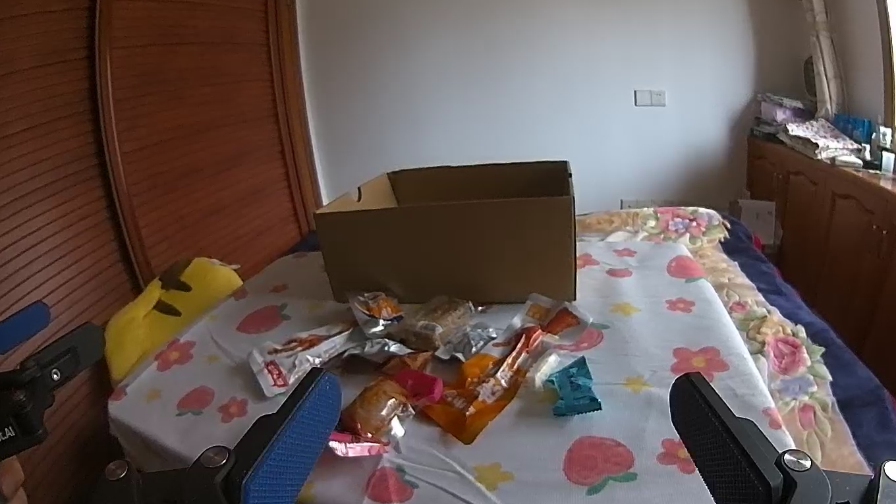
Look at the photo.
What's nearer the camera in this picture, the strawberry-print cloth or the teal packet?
strawberry-print cloth
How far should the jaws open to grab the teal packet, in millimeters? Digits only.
32
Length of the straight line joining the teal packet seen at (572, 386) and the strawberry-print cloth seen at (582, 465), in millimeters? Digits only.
66
